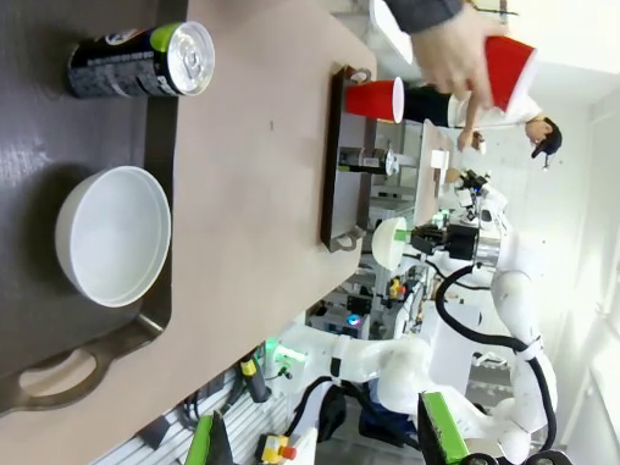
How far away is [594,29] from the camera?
10.169 feet

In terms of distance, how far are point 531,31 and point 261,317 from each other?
3.87m

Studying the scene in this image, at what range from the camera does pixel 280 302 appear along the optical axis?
2.573 ft

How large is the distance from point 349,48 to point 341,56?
0.06 meters

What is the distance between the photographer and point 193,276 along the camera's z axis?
525 millimetres

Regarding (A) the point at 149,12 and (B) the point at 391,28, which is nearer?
(A) the point at 149,12

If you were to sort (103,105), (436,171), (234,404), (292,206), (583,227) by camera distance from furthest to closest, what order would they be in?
1. (583,227)
2. (436,171)
3. (234,404)
4. (292,206)
5. (103,105)

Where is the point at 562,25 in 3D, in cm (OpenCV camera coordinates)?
(232.1, -193.3, 330.8)

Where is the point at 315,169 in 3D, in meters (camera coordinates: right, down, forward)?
(0.011, -0.122, 0.842)

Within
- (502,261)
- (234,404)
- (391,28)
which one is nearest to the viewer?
(502,261)

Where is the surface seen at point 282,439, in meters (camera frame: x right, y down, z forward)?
(-0.075, 0.572, 1.129)

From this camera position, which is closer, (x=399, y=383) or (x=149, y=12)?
(x=149, y=12)

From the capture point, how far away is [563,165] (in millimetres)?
4317

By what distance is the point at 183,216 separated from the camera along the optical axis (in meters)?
0.49

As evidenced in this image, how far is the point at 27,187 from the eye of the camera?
0.945 feet

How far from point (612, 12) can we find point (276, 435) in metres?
4.14

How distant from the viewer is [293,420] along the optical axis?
128.8cm

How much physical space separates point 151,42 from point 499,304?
84.2 cm

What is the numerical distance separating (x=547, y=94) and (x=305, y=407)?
4226 mm

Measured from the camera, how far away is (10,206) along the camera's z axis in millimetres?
275

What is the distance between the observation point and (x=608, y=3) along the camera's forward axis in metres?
2.91

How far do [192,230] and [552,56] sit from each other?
3861 millimetres

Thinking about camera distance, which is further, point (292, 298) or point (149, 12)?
point (292, 298)
